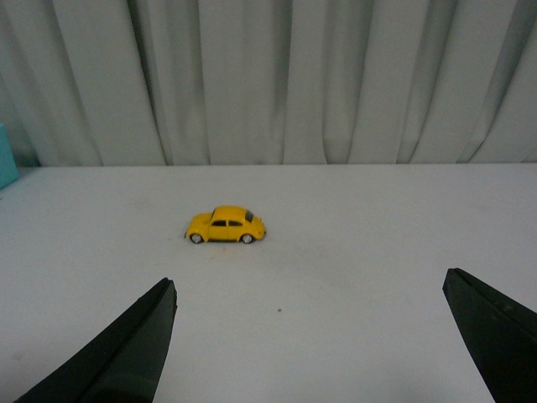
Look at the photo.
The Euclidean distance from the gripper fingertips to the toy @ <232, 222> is 0.376 meters.
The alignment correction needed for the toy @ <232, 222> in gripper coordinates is 0.061 meters left and 0.187 meters down.
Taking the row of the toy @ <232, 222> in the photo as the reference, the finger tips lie below it.
